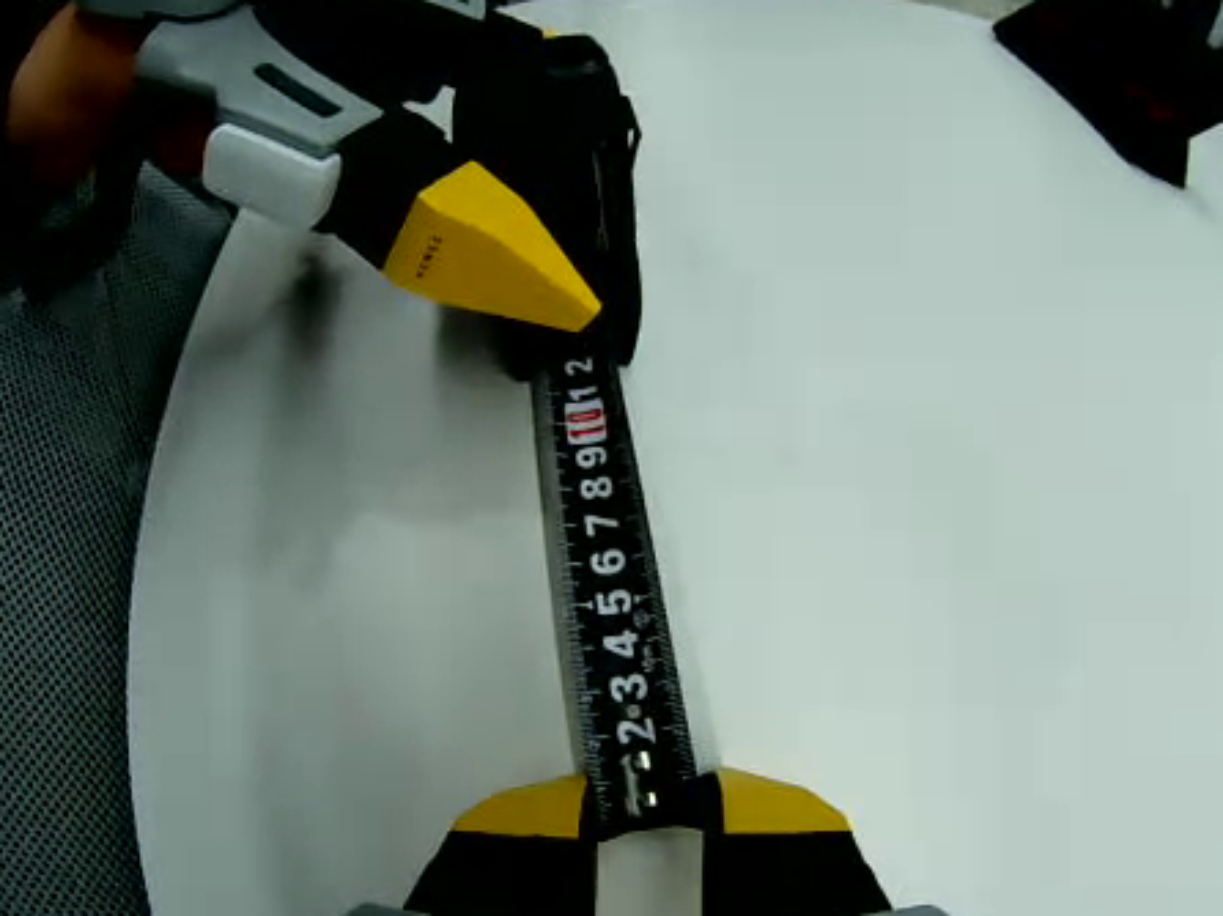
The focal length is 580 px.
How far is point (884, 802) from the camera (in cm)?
11.6
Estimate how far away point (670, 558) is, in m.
0.15
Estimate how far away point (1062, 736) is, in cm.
11.7
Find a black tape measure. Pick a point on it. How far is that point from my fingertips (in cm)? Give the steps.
Where the fingertips would meet: pixel (667, 749), depth ≈ 12.5 cm
Black tape measure: pixel (623, 687), depth ≈ 11.3 cm
Ahead = object depth - fingertip depth = 11.3 - 12.5 = -1.2 cm
Right of the fingertips ≈ -0.9 cm
Down from the fingertips ≈ -2.1 cm
Total distance = √(ahead² + right² + down²) = √((-1.2)² + (-0.9)² + (-2.1)²) = 2.6 cm
